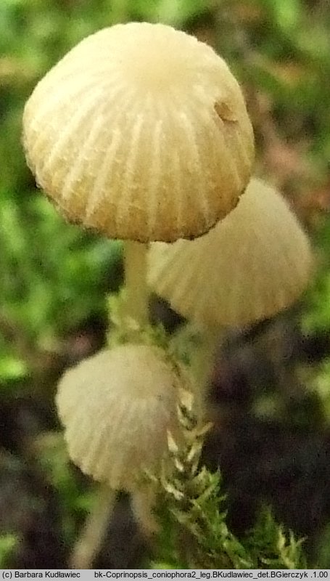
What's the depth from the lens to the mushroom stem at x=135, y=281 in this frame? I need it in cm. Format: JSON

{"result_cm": 6}

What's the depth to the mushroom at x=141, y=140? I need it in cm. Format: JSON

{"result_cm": 5}

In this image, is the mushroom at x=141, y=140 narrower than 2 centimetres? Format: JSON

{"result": true}

